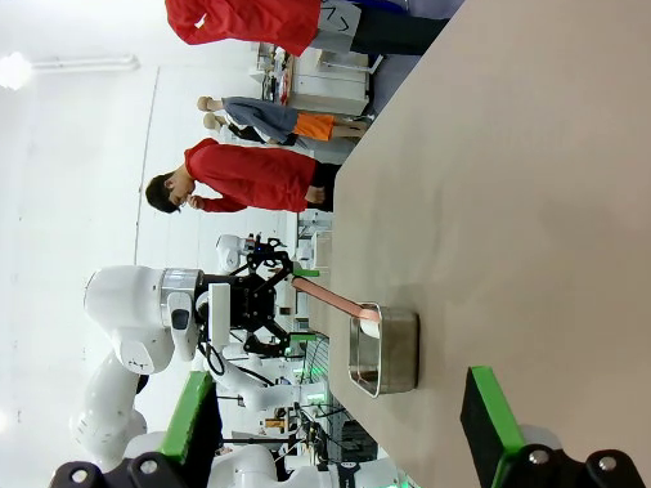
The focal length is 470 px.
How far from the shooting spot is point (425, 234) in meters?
0.600

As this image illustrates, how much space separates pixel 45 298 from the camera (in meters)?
4.066

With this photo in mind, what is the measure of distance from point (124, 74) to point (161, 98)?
1.799ft

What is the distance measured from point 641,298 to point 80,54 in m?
5.630

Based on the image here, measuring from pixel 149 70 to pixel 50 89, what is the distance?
117.5 centimetres

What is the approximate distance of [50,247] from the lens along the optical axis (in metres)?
4.167

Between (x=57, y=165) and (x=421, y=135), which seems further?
(x=57, y=165)

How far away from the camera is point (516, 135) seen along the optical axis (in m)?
0.390

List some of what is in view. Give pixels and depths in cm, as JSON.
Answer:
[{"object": "pan", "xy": [386, 350], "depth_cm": 56.7}, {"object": "counter", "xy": [580, 198], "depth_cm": 29.9}]

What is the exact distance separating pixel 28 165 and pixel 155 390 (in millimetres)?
2706

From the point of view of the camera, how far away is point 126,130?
4646 millimetres

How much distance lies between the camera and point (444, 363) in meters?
0.511

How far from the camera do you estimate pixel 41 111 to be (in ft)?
14.177

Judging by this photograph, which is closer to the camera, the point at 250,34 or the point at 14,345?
the point at 250,34

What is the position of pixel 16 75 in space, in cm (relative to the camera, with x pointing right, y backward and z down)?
(-244.4, -293.0, -133.4)

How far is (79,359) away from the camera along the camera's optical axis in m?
4.080

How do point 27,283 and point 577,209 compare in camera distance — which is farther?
point 27,283

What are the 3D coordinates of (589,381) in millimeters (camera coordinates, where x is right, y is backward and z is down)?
(179, -272, 93)
